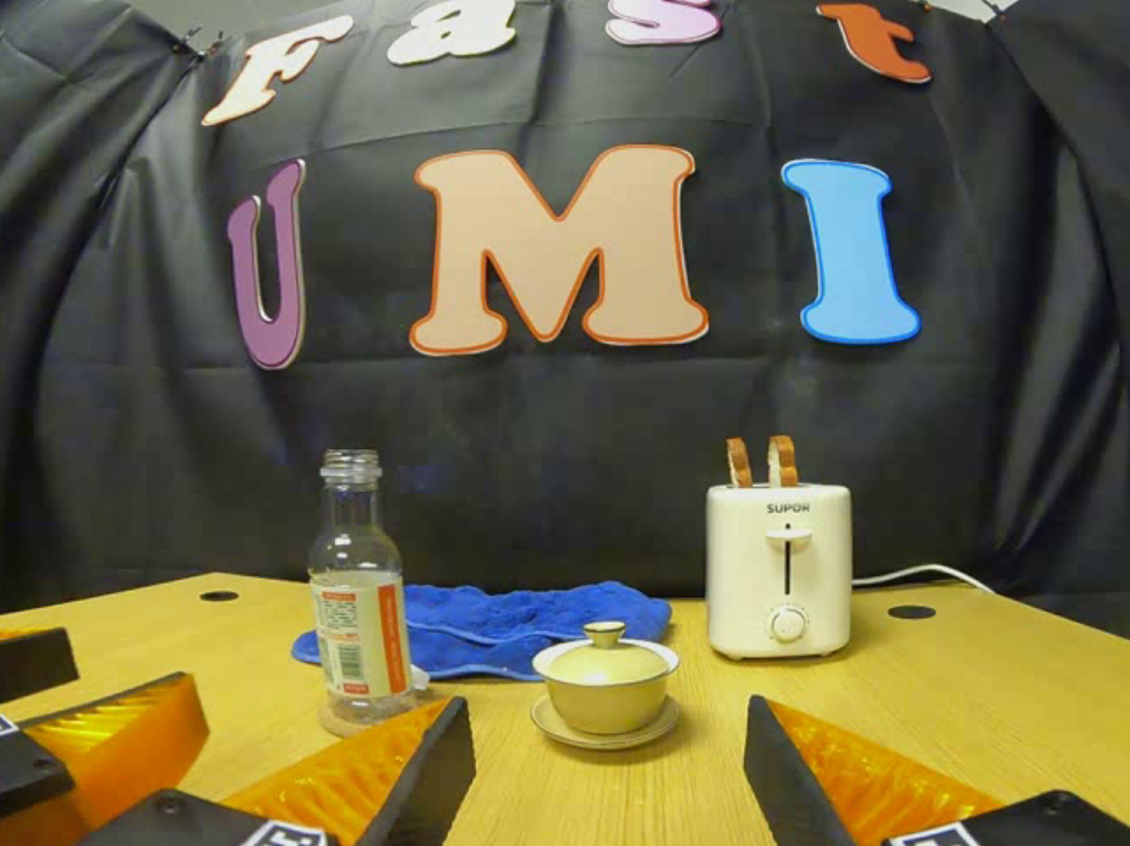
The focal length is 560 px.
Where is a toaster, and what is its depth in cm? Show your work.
Pixel: (778, 527)
Edge pixels: (707, 547), (850, 547)
Size in the image = 850 - 707 = 143 px
Real size ≈ 12.5 cm
Depth = focal length · real size / size in the image = 560 · 12.5 / 143 = 49.0 cm
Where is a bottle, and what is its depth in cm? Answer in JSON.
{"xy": [355, 554], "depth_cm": 31.9}
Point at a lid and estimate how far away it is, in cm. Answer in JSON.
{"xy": [605, 660], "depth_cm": 31.8}
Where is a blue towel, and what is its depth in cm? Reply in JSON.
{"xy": [480, 633], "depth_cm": 48.7}
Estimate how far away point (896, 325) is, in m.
0.654
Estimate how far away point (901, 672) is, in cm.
40.1
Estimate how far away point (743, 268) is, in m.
0.667
